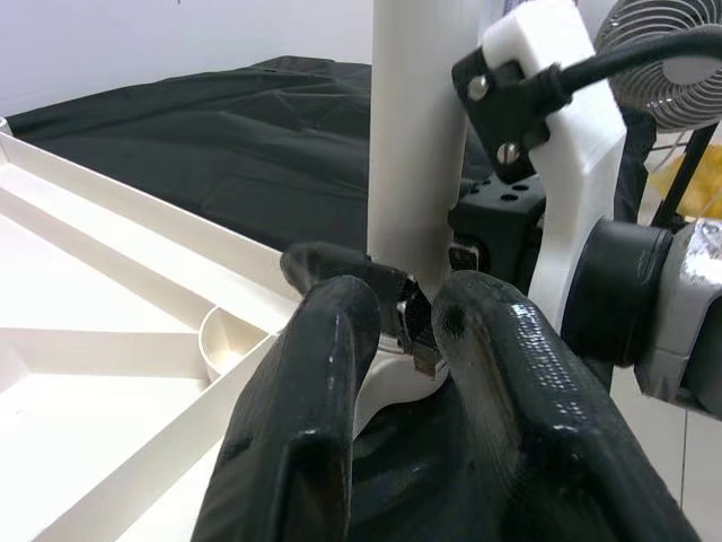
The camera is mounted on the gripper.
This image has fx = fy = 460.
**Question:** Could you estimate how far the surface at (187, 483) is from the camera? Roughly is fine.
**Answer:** 0.17 metres or so.

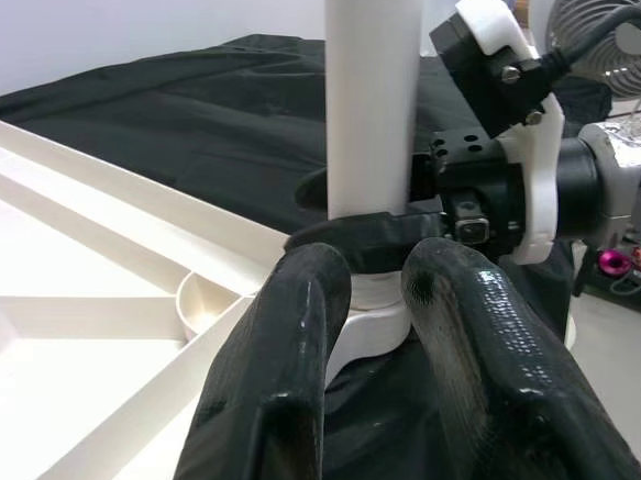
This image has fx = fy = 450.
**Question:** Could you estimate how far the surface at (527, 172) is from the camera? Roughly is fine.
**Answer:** 0.18 metres or so.

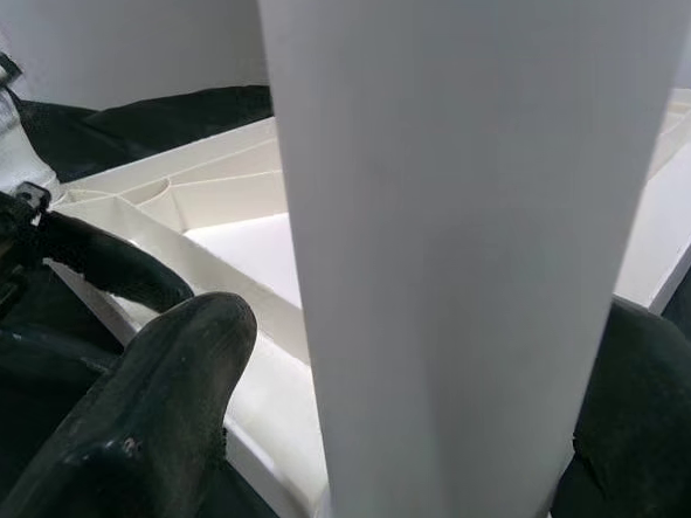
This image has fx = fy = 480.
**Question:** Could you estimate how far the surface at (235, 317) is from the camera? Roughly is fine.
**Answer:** 0.09 metres or so.

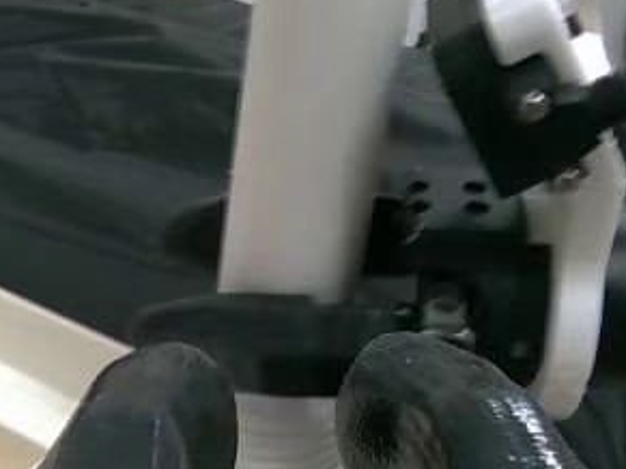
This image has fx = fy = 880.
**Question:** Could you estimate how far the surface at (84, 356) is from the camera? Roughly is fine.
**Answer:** 0.26 metres or so.

